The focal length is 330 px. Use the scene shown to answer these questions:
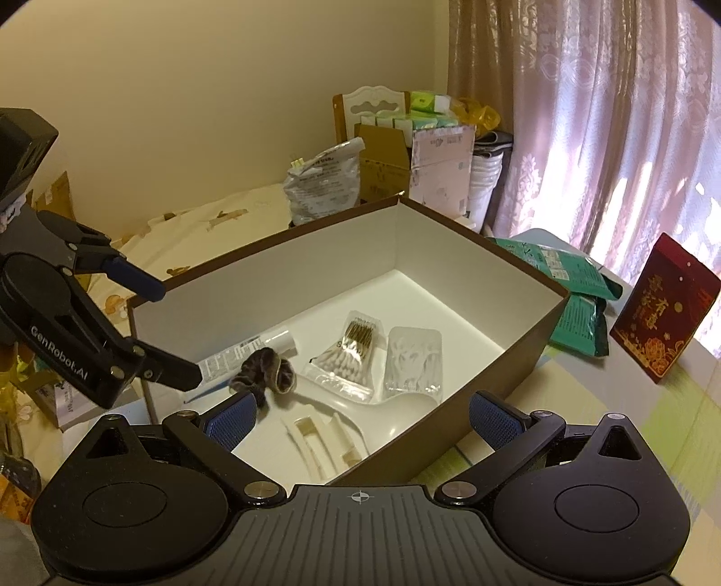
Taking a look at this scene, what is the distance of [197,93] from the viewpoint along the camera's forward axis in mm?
1064

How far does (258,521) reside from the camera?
48 millimetres

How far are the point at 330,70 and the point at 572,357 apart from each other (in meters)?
1.567

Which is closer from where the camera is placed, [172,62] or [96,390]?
[96,390]

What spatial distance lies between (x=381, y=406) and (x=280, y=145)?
147.1 cm

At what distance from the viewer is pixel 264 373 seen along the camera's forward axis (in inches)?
11.74

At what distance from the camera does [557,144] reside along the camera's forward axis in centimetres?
112.6

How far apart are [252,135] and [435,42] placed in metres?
1.151

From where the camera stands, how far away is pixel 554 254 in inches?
18.03

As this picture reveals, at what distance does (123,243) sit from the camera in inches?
46.21

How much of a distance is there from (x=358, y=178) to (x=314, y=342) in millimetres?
814

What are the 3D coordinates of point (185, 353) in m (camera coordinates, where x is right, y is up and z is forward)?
(-0.193, -0.050, 0.333)

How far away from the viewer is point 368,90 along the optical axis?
1159 mm

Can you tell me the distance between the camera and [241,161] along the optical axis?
1370mm

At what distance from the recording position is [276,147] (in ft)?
4.631

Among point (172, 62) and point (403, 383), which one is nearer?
point (403, 383)

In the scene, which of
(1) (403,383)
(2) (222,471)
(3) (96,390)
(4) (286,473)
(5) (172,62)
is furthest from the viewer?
(5) (172,62)

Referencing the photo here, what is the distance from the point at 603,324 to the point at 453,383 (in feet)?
0.785

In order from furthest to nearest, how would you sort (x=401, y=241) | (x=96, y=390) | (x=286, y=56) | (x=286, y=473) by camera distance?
(x=286, y=56), (x=401, y=241), (x=286, y=473), (x=96, y=390)

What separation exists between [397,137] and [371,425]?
0.936 meters

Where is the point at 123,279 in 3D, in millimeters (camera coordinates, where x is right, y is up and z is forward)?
(-176, 21, 204)

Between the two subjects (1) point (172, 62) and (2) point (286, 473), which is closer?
(2) point (286, 473)

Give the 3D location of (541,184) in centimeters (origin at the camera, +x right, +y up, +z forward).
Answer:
(85.9, 58.8, 133.9)
